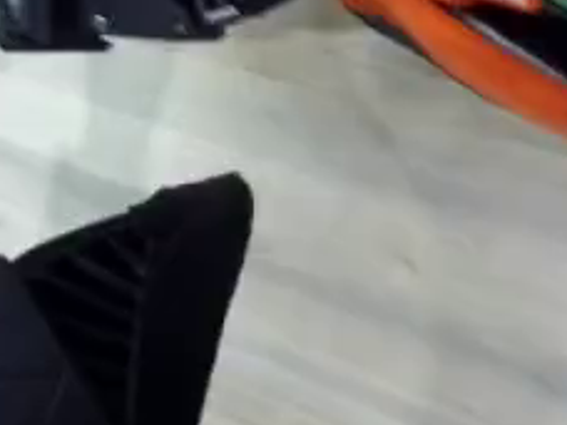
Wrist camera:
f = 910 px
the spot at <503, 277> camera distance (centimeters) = 42.6
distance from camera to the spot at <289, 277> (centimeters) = 51.7
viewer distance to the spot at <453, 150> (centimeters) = 43.2
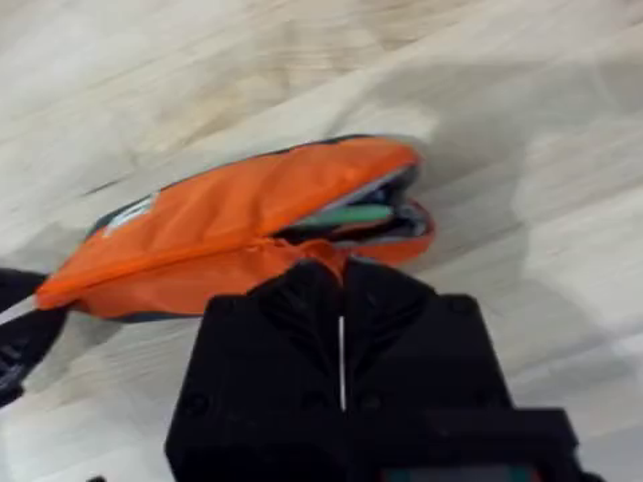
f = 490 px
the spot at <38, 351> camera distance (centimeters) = 27.6
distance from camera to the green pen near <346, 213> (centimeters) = 24.8
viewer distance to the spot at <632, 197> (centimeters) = 29.3
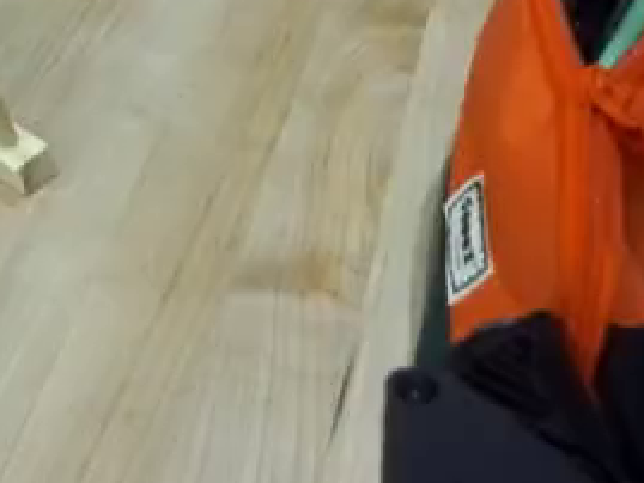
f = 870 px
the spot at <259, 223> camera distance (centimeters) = 31.3
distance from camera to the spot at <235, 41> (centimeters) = 37.3
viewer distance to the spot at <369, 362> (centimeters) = 27.7
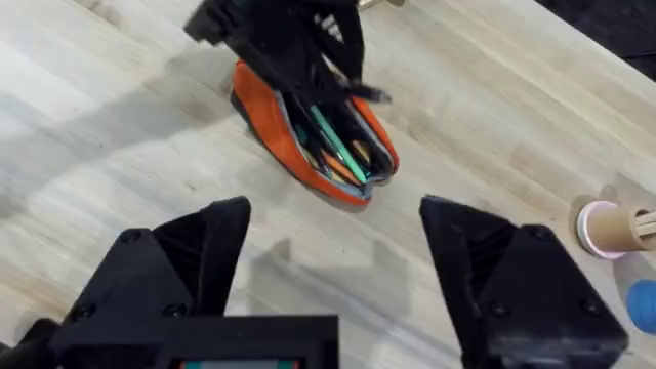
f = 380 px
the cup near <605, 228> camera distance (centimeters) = 48.7
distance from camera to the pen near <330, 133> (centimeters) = 45.3
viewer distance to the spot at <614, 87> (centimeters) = 58.7
